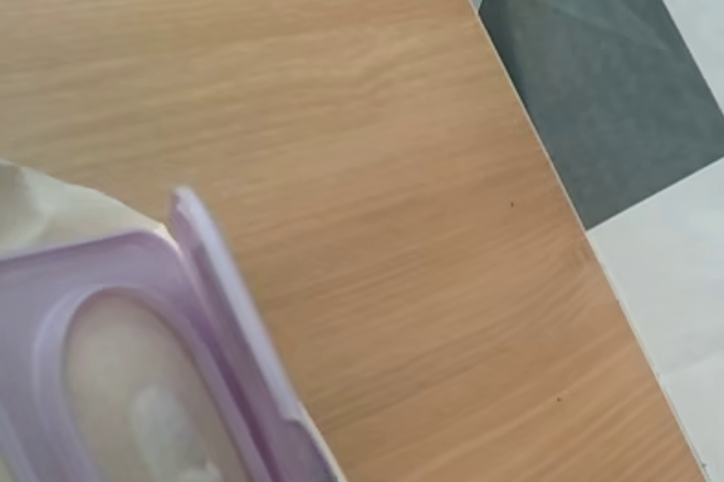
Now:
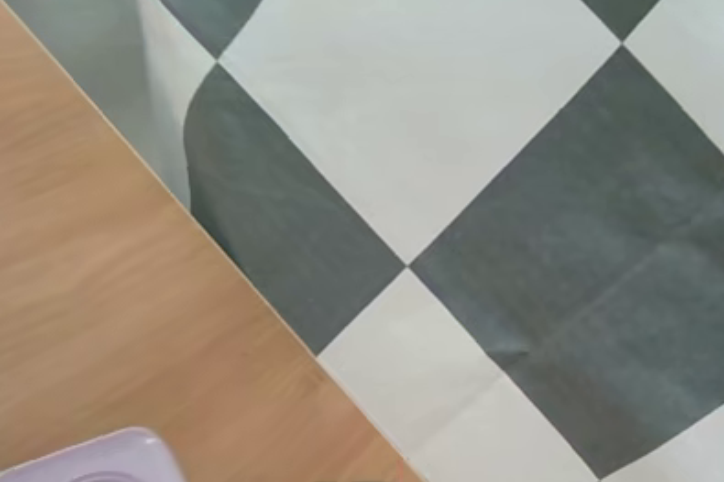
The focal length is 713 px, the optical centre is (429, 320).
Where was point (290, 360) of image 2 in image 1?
[558, 225]
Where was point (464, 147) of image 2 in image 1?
out of view
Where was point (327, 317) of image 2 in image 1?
[615, 188]
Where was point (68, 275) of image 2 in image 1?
[350, 62]
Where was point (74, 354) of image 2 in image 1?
[339, 150]
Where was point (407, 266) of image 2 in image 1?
out of view
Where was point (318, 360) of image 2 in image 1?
[587, 235]
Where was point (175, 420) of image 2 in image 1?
[426, 254]
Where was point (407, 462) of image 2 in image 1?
[657, 380]
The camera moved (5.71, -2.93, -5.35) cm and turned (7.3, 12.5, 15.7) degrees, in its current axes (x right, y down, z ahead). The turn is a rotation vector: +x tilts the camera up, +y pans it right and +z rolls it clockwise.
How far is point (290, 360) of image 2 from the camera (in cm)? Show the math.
In image 1: (558, 225)
Lens distortion: small
Without the rotation = (558, 225) rotated by (-7.3, -12.5, -15.7) degrees = (385, 307)
Disparity in x = 385 - 290 = 95 px
Pixels from centre = 385 - 429 = -44 px
Depth = (focal length * move right - pixels from centre * move ahead) / disparity = (713 * 5.71 - (-44) * (-5.35)) / 95 = (4071.23 - 235.4) / 95 = 3835.83 / 95 = 40.4 cm
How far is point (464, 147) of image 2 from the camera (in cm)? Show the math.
In image 1: out of view, so can't triangulate
Estimated depth ≈ 35.4 cm
